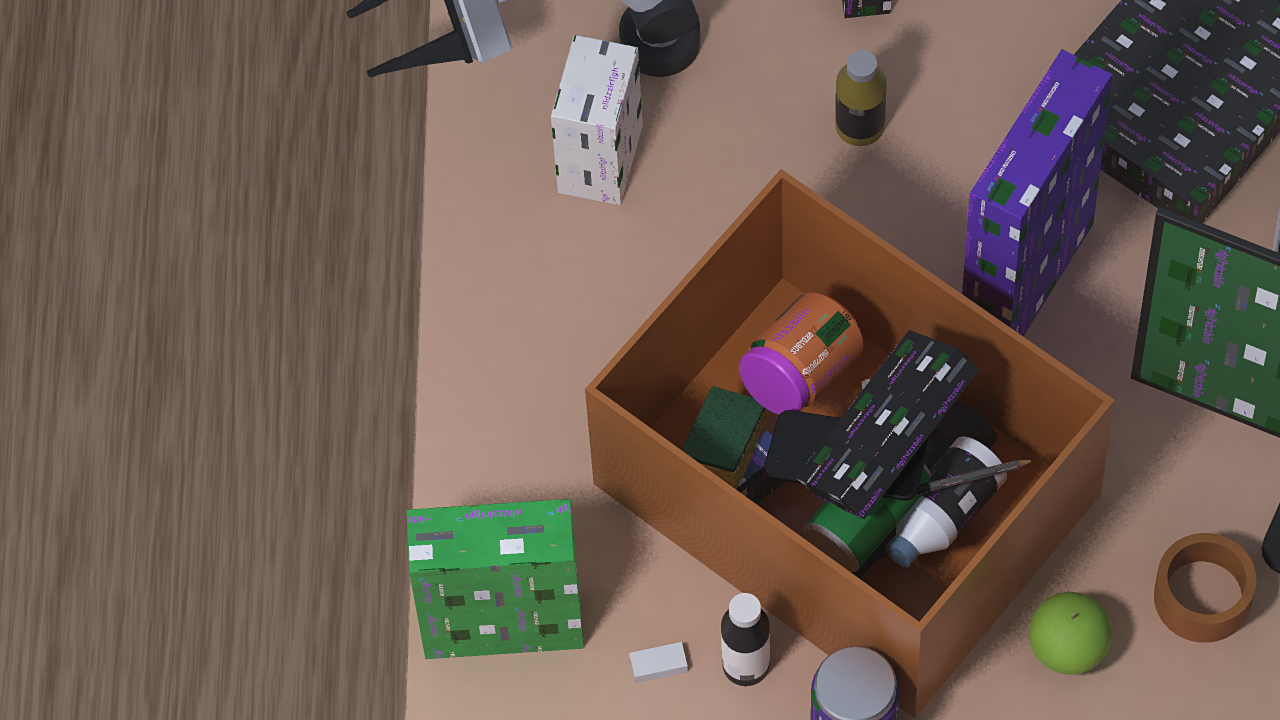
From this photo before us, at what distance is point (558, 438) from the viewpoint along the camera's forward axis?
15.279 ft

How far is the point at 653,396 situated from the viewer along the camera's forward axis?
460.3 centimetres

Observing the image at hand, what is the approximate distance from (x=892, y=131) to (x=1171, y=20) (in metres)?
0.305

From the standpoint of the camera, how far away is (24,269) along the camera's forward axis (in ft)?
18.408

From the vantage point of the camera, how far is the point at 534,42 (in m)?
4.853

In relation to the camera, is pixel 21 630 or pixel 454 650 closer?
pixel 454 650

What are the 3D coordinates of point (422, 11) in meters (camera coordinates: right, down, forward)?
(-0.267, -0.428, 5.749)

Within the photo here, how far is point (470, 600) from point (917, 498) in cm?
43.8

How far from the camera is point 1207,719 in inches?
177.51

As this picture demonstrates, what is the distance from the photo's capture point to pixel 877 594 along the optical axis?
14.228 ft

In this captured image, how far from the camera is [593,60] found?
4.654m

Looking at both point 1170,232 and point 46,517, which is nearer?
point 1170,232

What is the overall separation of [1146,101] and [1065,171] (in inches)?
11.40

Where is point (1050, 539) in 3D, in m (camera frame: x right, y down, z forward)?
(0.398, 0.174, 4.545)

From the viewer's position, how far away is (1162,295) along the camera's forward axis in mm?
4356

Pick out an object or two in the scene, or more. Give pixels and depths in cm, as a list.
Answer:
- jar [801, 353]: 449.7 cm
- pencil [971, 476]: 448.3 cm

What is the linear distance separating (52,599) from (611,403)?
1213 mm

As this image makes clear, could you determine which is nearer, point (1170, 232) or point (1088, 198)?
point (1170, 232)
